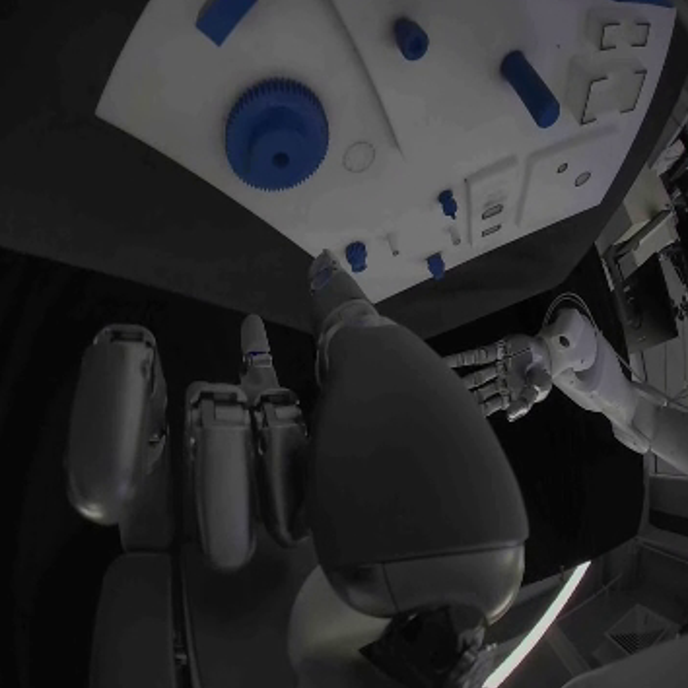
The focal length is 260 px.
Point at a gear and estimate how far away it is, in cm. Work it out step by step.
Location: (275, 131)
Endpoints: (275, 78), (275, 191)
Apparent size = 191 − 78 = 113 px
True size ≈ 5.5 cm
Depth = focal length × true size ÷ apparent size = 260 × 5.5 ÷ 113 = 12.7 cm
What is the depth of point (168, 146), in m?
0.124
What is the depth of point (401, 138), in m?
0.141
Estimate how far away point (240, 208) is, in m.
0.189
